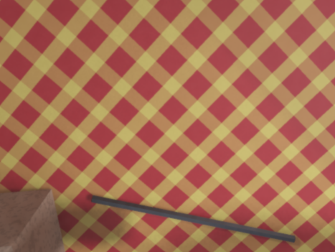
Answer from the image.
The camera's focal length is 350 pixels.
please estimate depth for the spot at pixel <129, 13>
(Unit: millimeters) 121
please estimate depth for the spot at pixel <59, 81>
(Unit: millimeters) 128
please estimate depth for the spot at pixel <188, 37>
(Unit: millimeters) 124
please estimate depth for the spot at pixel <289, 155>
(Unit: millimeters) 136
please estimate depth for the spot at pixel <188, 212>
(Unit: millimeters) 143
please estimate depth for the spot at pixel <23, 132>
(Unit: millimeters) 134
